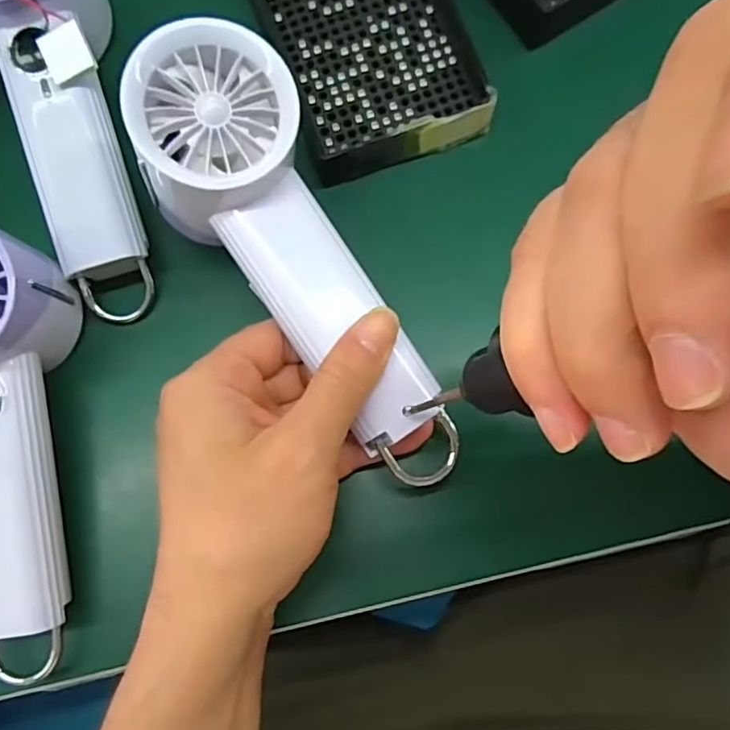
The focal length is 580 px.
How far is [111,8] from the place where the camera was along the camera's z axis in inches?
12.65

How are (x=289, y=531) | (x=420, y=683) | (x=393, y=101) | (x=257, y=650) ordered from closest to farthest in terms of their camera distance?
1. (x=289, y=531)
2. (x=257, y=650)
3. (x=393, y=101)
4. (x=420, y=683)

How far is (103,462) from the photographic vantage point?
0.914 feet

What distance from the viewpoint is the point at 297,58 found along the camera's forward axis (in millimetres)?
305

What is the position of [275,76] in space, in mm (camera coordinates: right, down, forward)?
(-34, -104, 227)

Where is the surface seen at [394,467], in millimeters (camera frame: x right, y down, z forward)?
(12, 46, 245)

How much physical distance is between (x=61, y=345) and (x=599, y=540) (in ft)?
0.877

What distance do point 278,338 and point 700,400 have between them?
0.566 feet

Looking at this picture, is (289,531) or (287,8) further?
(287,8)

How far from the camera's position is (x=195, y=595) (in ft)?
0.618

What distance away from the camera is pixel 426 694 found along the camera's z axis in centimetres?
39.7

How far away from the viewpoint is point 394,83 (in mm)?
303

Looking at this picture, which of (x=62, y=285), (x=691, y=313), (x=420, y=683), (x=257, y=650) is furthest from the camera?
(x=420, y=683)

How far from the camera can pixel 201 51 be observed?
0.228 meters

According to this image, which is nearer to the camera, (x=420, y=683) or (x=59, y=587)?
(x=59, y=587)

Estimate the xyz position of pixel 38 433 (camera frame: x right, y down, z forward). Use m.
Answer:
(-0.143, 0.032, 0.245)

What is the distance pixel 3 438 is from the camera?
232 millimetres

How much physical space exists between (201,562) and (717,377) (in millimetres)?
160

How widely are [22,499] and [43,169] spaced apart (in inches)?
5.84

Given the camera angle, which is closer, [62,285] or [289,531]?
[289,531]

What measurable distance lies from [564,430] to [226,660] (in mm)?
143

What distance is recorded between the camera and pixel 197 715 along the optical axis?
19.2 cm

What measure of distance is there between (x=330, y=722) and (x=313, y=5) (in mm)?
439
